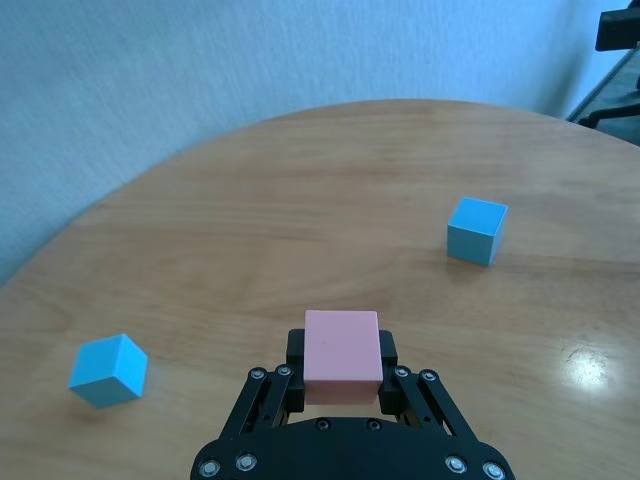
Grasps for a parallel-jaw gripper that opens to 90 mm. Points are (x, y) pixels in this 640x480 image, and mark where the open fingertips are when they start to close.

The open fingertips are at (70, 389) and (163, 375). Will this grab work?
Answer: Yes

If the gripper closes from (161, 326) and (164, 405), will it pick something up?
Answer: No

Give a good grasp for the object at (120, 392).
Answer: [[124, 418], [134, 335]]

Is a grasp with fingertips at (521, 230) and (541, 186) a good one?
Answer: No

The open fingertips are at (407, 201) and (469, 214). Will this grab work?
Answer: No

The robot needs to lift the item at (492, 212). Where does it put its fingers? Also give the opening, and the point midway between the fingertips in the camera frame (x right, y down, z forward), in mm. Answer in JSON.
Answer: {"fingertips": [[438, 230], [516, 250]], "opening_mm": 53, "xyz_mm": [111, -3, 271]}

